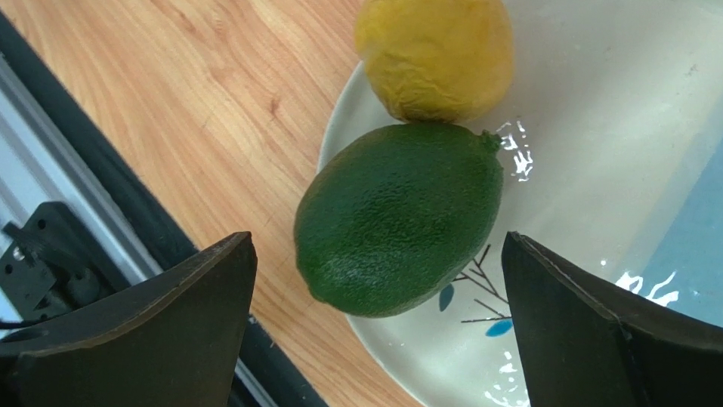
Checking the green fruit at pixel (399,218) against the plate at pixel (651,91), the farther from the camera turns out to be the plate.
Looking through the camera, the spot at (176,99) is about 27cm away.
Seen from the camera, the lemon at pixel (433,44) lies at a depth of 16cm.
The camera is separated from the spot at (248,140) by 26cm.
The vector from the lemon at pixel (433,44) to the plate at pixel (651,91) has a length of 10cm.
From the look of it, the spot at (413,294) is 17cm from the camera.
Looking at the spot at (209,112) and the spot at (562,164), what sits nearer the lens is the spot at (562,164).
